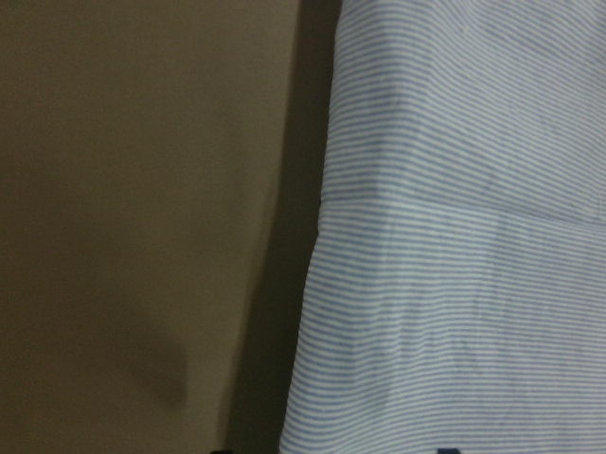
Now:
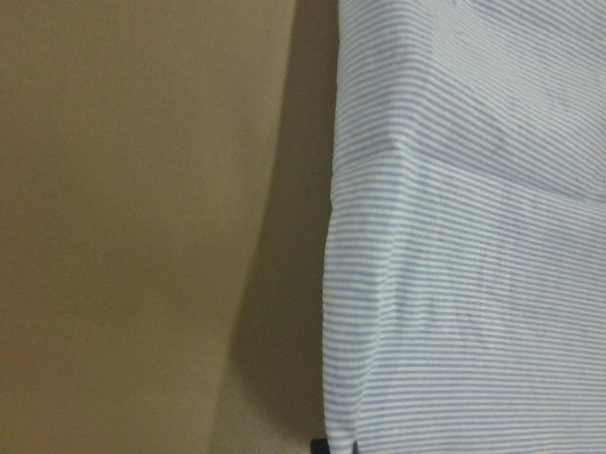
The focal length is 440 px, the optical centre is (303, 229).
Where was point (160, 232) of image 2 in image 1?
[149, 273]
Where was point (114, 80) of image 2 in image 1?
[98, 114]
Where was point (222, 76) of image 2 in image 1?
[213, 107]
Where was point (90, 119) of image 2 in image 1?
[73, 155]
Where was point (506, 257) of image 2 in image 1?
[503, 287]
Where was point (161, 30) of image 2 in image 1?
[149, 60]
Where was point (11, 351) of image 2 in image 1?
out of view
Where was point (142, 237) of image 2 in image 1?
[130, 279]
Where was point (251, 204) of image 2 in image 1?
[245, 240]
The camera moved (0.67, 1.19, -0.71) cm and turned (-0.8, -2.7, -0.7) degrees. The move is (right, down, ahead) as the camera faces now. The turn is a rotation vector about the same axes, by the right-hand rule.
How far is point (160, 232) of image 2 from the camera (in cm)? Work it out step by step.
In image 1: (149, 273)
Lens distortion: small
Corrected for the turn = (149, 273) rotated by (0.8, 2.7, 0.7) degrees = (172, 264)
Shift in y = 264 − 232 = 32 px
Pixels from centre = 264 − 229 = 35 px
Depth = (focal length × move down − pixels from centre × move ahead) ÷ shift = (440 × 1.19 − 35 × (-0.71)) ÷ 32 = (523.6 − (-24.85)) ÷ 32 = 548.45 ÷ 32 = 17.1 cm
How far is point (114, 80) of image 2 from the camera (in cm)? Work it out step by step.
In image 1: (98, 114)
Lens distortion: small
Corrected for the turn = (98, 114) rotated by (0.8, 2.7, 0.7) degrees = (123, 107)
Shift in y = 107 − 80 = 27 px
Pixels from centre = 107 − 229 = -122 px
Depth = (focal length × move down − pixels from centre × move ahead) ÷ shift = (440 × 1.19 − (-122) × (-0.71)) ÷ 27 = (523.6 − 86.62) ÷ 27 = 436.98 ÷ 27 = 16.2 cm
